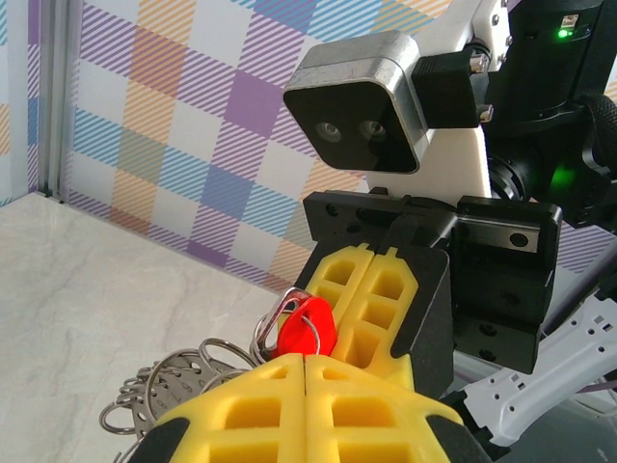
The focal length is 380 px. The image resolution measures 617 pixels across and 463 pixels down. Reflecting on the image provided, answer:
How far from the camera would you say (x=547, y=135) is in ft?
0.666

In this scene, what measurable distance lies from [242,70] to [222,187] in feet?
0.699

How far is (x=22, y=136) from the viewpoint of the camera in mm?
652

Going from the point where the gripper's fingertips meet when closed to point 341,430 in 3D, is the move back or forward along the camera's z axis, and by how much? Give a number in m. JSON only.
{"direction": "back", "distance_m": 0.033}

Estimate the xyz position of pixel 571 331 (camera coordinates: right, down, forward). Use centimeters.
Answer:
(29.1, 10.7, 40.6)

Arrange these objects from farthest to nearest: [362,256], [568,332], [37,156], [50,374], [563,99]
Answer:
[37,156] → [50,374] → [568,332] → [563,99] → [362,256]

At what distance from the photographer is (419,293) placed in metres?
0.121

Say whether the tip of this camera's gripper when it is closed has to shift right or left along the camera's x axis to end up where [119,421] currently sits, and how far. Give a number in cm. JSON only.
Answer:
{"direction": "left", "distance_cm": 21.4}

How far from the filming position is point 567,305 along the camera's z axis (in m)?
0.719

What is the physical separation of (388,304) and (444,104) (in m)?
0.065

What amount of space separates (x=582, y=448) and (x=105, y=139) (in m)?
1.040

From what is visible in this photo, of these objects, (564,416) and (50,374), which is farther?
(564,416)

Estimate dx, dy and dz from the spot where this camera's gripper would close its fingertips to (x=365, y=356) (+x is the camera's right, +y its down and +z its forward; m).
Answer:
(0.019, 0.004, 0.028)

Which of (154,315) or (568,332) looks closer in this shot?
(568,332)

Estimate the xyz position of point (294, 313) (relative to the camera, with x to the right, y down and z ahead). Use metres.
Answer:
(-0.002, 0.023, 0.106)

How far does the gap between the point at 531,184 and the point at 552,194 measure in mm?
28

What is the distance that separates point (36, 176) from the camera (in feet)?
2.362

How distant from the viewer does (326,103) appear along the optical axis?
0.406 ft

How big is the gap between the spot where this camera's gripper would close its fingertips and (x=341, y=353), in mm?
29

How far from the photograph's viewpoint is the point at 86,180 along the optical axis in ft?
2.478

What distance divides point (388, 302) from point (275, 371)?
55 mm

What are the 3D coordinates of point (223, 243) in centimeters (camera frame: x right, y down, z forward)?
(-16.3, 2.2, 77.4)

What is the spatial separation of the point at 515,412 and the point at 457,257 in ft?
1.201

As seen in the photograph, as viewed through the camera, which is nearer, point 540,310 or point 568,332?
point 540,310

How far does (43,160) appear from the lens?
71.1 cm

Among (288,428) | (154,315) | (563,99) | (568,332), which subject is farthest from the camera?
(154,315)

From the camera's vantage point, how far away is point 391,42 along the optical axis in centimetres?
11.2
